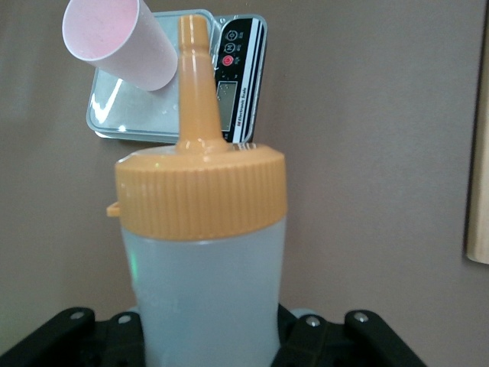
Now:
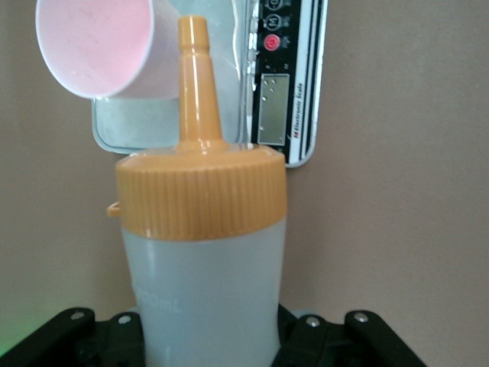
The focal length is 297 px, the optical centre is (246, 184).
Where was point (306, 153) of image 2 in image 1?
[245, 137]
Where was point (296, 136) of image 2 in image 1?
[238, 124]
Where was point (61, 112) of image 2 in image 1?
[66, 110]
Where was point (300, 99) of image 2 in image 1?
[244, 98]
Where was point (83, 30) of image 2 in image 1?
[94, 31]
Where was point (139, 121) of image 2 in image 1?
[124, 109]
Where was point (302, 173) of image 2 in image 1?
hidden
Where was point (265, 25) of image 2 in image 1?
[224, 49]
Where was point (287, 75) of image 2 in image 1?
[236, 82]
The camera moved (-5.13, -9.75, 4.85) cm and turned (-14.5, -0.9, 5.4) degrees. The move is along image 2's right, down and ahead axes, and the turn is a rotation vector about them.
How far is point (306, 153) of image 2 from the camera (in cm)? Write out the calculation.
Match in image 1: (245, 137)
Lens distortion: small
Corrected for the turn = (245, 137) rotated by (14.5, 0.9, -5.4) degrees = (241, 55)
Parallax in y = 55 - 153 = -98 px
Pixels from centre = 55 - 184 = -129 px
Depth = (focal length * move down - pixels from centre * move ahead) / parallax = (297 * (-9.75) - (-129) * 4.85) / (-98) = (-2895.75 - (-625.65)) / (-98) = -2270.1 / (-98) = 23.2 cm
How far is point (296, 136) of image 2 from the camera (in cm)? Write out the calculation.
Match in image 1: (238, 124)
Lens distortion: small
Corrected for the turn = (238, 124) rotated by (14.5, 0.9, -5.4) degrees = (232, 41)
Parallax in y = 41 - 136 = -95 px
Pixels from centre = 41 - 184 = -143 px
Depth = (focal length * move down - pixels from centre * move ahead) / parallax = (297 * (-9.75) - (-143) * 4.85) / (-95) = (-2895.75 - (-693.55)) / (-95) = -2202.2 / (-95) = 23.2 cm
